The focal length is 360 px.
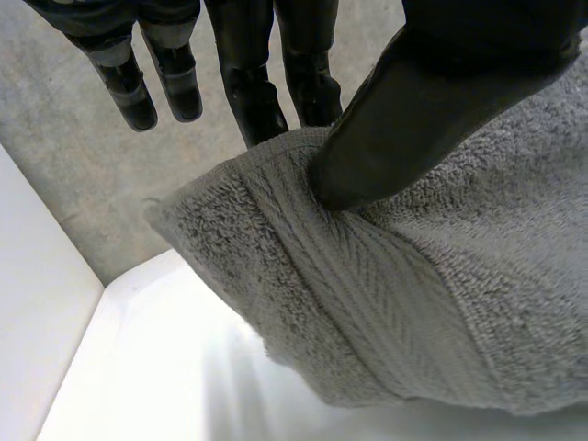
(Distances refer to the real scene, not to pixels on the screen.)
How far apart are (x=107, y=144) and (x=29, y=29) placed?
199 millimetres

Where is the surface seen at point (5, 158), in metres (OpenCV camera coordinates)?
(-0.473, -0.106, 0.583)

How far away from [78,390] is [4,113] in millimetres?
469

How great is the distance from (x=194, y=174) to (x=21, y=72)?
310 millimetres

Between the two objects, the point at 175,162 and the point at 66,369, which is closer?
the point at 66,369

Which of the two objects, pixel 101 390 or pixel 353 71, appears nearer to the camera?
pixel 101 390

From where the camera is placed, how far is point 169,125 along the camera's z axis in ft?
2.136

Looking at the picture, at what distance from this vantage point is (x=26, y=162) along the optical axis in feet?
2.000

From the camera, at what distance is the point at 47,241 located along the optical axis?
1.888 ft

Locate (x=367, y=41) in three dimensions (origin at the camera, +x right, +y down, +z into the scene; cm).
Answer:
(14.5, -36.2, 71.3)

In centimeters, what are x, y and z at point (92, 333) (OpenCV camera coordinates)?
(-29.6, 16.0, 52.2)

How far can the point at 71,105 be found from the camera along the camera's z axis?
23.74 inches

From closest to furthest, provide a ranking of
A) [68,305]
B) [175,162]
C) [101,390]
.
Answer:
1. [101,390]
2. [68,305]
3. [175,162]

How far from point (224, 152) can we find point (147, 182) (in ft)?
0.503

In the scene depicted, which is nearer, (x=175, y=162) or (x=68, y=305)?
(x=68, y=305)

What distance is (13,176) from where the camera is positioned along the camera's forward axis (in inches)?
22.82

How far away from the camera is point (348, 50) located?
2.318 feet

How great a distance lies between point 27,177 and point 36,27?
0.242 metres

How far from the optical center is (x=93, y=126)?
0.619 m

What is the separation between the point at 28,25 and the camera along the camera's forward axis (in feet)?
1.834

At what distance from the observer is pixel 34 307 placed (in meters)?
0.470

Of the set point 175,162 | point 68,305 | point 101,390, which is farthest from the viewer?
point 175,162

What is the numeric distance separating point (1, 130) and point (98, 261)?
10.54 inches
